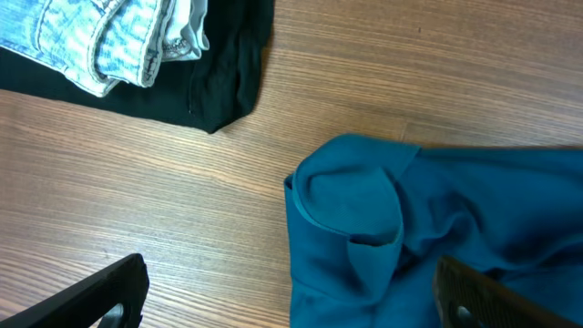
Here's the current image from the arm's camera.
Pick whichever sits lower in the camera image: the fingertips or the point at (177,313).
the point at (177,313)
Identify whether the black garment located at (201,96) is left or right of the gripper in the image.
left
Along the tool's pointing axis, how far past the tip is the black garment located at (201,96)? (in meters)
0.172 m
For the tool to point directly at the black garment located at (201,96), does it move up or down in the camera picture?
up
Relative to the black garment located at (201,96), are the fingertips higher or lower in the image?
lower
